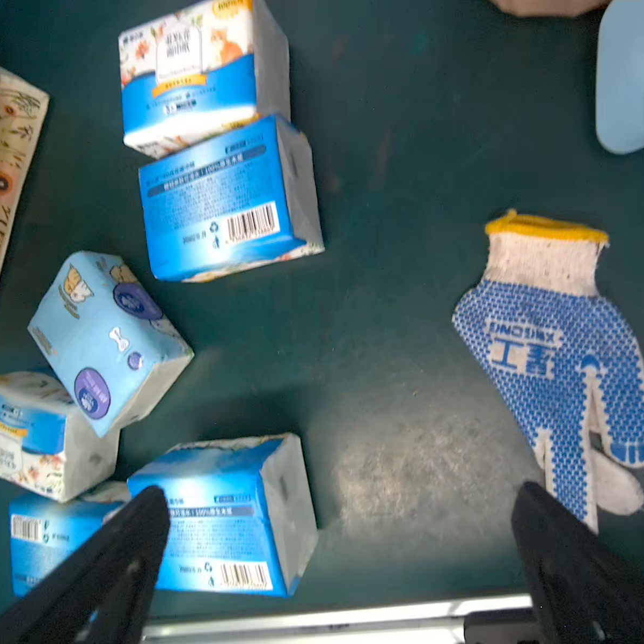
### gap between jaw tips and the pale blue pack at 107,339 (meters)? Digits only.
0.313

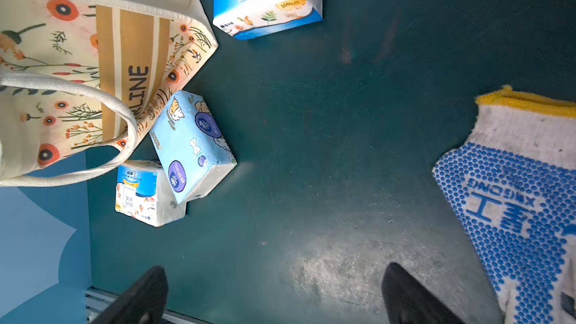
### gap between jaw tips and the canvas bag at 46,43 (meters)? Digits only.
0.349

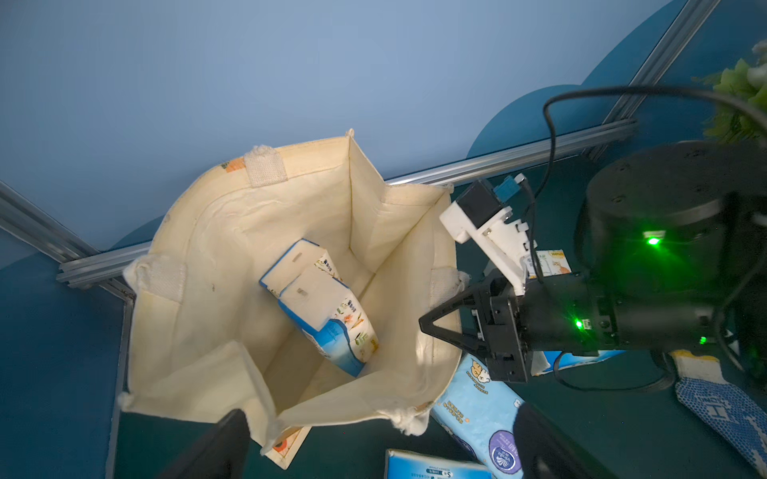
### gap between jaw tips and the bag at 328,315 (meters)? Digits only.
0.227

